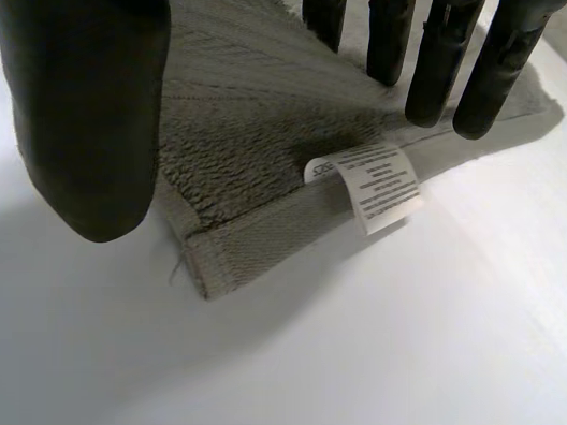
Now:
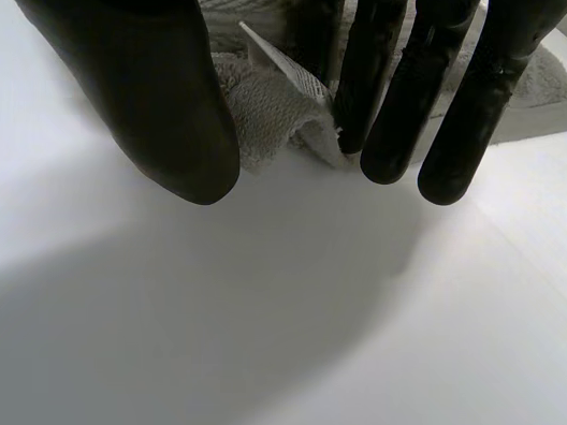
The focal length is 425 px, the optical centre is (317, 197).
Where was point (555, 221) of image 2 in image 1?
[516, 231]
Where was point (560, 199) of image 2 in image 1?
[521, 209]
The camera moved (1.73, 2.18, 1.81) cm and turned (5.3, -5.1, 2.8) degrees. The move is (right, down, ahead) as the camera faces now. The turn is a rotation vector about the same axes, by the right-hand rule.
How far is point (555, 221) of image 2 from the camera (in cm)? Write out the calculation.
In image 1: (516, 231)
Lens distortion: small
With the camera's turn undone = (516, 231) rotated by (-5.3, 5.1, -2.8) degrees = (569, 262)
Parallax in y = 262 - 221 = 41 px
Pixels from centre = 262 - 197 = 65 px
Depth = (focal length × move down - pixels from centre × move ahead) / parallax = (425 × 2.18 - 65 × 1.81) / 41 = (926.5 - 117.65) / 41 = 808.85 / 41 = 19.7 cm
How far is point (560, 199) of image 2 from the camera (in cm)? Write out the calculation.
In image 1: (521, 209)
Lens distortion: small
With the camera's turn undone = (521, 209) rotated by (-5.3, 5.1, -2.8) degrees = (573, 239)
Parallax in y = 239 - 199 = 40 px
Pixels from centre = 239 - 197 = 42 px
Depth = (focal length × move down - pixels from centre × move ahead) / parallax = (425 × 2.18 - 42 × 1.81) / 40 = (926.5 - 76.02) / 40 = 850.48 / 40 = 21.3 cm
